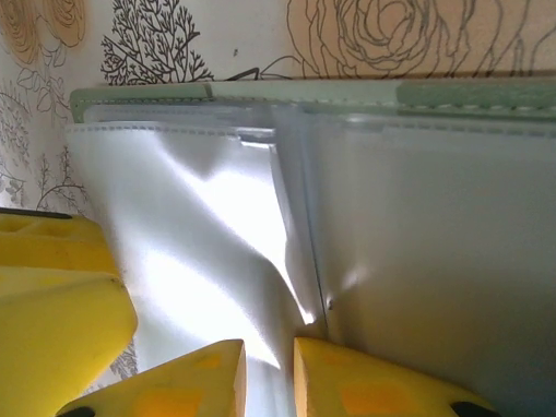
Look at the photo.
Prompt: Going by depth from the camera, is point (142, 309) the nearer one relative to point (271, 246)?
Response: No

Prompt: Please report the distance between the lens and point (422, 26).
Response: 5.8 cm

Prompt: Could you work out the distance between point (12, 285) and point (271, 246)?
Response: 5.2 cm

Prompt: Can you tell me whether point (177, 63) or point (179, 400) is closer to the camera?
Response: Point (179, 400)

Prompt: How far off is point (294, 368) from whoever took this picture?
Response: 9.6 cm

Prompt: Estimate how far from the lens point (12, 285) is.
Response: 8.3 cm

